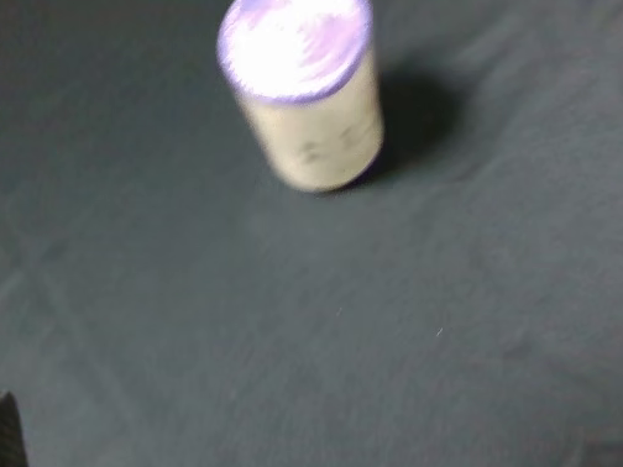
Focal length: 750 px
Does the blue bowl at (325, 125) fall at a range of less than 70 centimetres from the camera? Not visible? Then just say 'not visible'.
not visible
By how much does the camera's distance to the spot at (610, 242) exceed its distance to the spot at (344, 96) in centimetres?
About 6.1 centimetres
